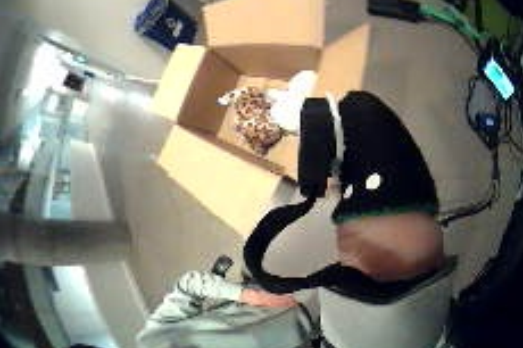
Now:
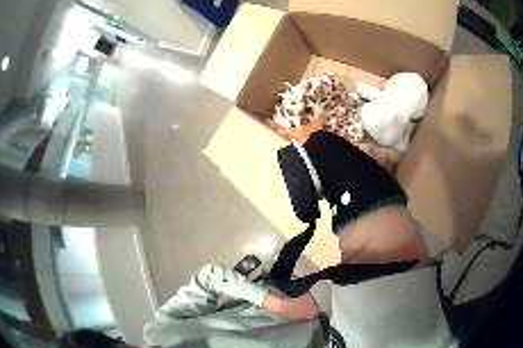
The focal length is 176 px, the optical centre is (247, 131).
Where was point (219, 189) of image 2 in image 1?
[198, 210]
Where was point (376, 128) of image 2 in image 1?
[285, 121]
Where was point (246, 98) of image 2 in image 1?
[188, 119]
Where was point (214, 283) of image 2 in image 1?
[195, 287]
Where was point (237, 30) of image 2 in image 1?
[174, 66]
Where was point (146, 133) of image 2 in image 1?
[122, 165]
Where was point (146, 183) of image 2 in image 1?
[129, 217]
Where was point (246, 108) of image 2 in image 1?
[188, 126]
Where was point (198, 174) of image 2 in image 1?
[177, 198]
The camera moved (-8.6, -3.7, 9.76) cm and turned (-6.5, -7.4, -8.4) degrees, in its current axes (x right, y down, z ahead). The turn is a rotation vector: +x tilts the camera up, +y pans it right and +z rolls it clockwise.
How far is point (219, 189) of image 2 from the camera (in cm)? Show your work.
In image 1: (198, 210)
Lens distortion: too large to triangulate
Depth by eye ~ 155.9 cm
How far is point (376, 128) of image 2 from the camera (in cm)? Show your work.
In image 1: (285, 121)
Lens distortion: too large to triangulate
Depth by eye ~ 24.2 cm
